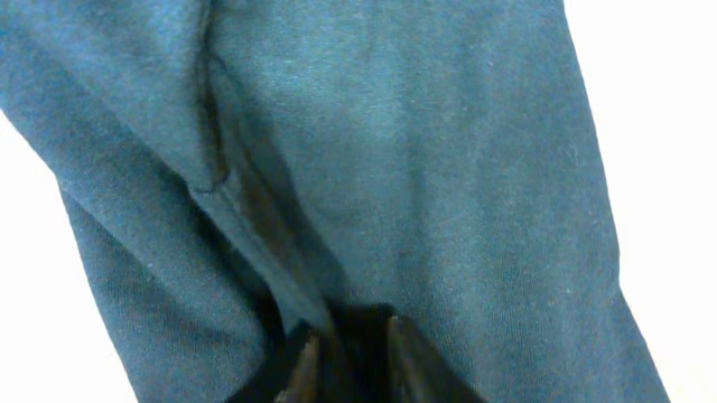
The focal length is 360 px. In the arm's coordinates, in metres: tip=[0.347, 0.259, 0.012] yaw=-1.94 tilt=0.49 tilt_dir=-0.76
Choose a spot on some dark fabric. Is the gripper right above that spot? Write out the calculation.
Dark fabric: pixel (401, 105)
Spot straight below the gripper: (347, 320)
Error right in the picture ≈ 0.016 m
Error up in the picture ≈ 0.063 m
Picture right, in the arm's axes = (cos(yaw), sin(yaw)) = (cos(-1.94), sin(-1.94)) = (-0.361, -0.933)
Picture up, in the arm's axes = (-sin(yaw), cos(yaw)) = (0.933, -0.361)
Move = error right · picture right + error up · picture up = 0.016 · (-0.361, -0.933) + 0.063 · (0.933, -0.361) = (0.053, -0.038) m
Target = tip + move = (0.347, 0.259) + (0.053, -0.038) = (0.400, 0.221) m
Distance to move = √(0.053² + (-0.038)²) = 0.065 m
Lined up (within 0.02 m)? 0.065 ≥ 0.02, so no
